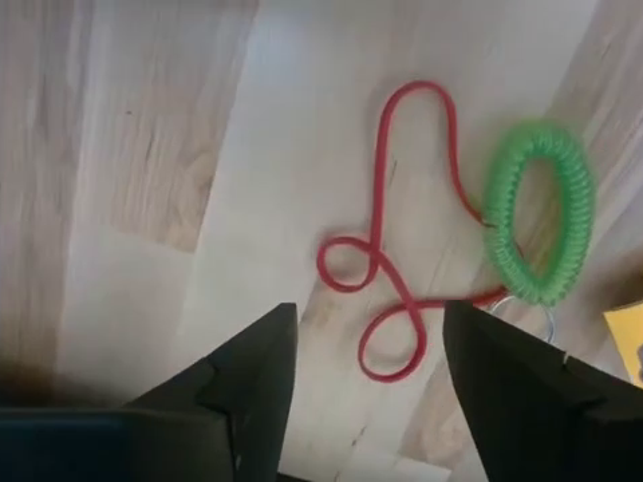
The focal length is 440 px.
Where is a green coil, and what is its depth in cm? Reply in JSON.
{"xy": [537, 139], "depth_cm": 13.1}
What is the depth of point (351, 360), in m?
0.17
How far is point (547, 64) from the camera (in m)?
0.12
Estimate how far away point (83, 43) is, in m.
0.12
